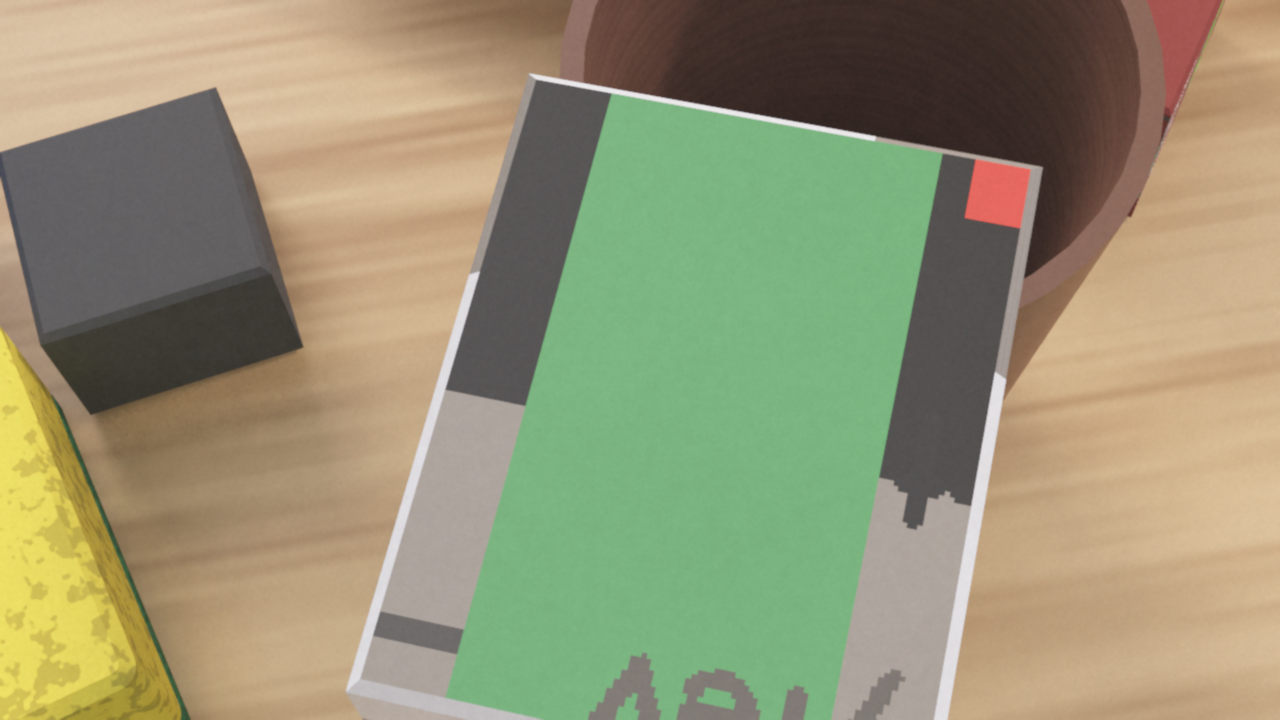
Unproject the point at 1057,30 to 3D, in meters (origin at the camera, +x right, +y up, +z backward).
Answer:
(0.056, 0.044, -0.271)

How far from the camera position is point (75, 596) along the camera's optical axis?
29.5cm

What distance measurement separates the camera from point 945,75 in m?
0.298

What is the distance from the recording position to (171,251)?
1.065 ft

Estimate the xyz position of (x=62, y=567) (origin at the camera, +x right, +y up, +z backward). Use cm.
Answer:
(-8.5, -3.0, -29.7)

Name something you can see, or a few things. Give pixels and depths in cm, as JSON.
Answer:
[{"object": "block", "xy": [147, 252], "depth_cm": 32.5}]

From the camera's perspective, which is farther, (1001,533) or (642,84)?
(1001,533)

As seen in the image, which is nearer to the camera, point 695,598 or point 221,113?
point 695,598

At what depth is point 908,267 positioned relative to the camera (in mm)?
132

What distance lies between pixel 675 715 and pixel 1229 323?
24.9cm

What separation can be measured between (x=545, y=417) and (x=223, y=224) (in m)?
0.208

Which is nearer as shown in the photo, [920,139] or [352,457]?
[920,139]

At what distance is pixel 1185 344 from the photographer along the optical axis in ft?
1.135

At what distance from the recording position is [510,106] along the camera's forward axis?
14.56 inches

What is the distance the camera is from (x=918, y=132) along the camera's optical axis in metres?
0.312

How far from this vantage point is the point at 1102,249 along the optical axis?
0.798 feet

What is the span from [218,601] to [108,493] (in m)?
0.028
